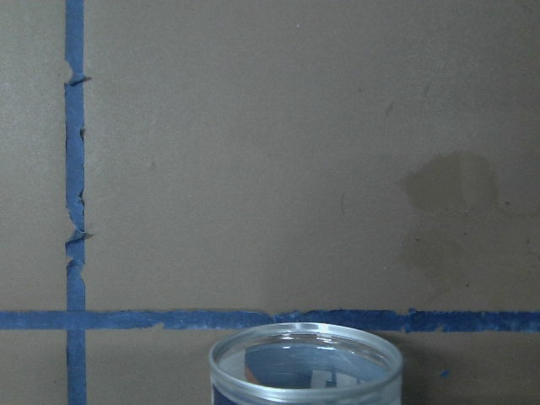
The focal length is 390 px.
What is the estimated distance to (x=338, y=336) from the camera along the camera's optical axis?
0.194 m

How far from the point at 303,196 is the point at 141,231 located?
0.086 metres

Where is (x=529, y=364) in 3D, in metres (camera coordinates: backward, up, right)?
(-0.190, -0.078, 0.126)

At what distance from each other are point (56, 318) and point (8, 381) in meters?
0.043

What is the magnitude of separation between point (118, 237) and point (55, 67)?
9.8cm

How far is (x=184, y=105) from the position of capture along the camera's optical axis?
0.674 feet

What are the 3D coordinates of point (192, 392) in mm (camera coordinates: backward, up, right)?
(-201, -96, -40)

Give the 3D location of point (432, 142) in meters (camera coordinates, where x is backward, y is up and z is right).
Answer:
(-0.197, 0.031, 0.081)

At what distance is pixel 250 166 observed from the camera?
0.664ft

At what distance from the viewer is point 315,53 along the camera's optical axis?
20.2cm

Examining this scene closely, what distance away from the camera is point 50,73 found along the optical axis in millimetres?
210

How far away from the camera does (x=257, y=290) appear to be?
200 millimetres

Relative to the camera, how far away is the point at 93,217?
0.207 metres

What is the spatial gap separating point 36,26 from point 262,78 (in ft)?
0.417

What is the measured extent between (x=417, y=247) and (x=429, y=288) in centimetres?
2.1

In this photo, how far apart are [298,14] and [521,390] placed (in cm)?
21.8

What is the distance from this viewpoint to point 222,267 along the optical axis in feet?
0.662

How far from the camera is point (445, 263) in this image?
19.5 centimetres
